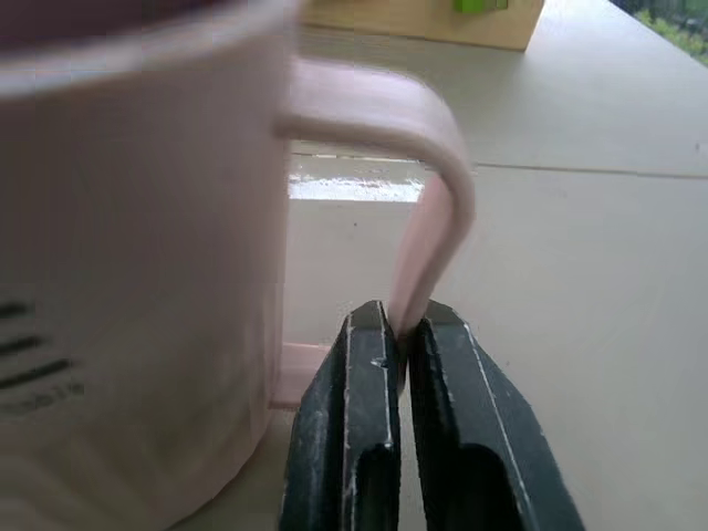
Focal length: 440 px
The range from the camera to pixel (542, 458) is 5.8 cm.
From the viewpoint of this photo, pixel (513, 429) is 6.1 cm away.
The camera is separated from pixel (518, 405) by 6.4 cm.
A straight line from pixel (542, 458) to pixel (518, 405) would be 0.8 cm long.
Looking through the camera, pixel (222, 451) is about 9.0 cm away.
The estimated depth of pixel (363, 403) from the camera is 6.3 cm.
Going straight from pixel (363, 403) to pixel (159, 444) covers 4.2 cm.
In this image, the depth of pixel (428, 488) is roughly 6.8 cm.
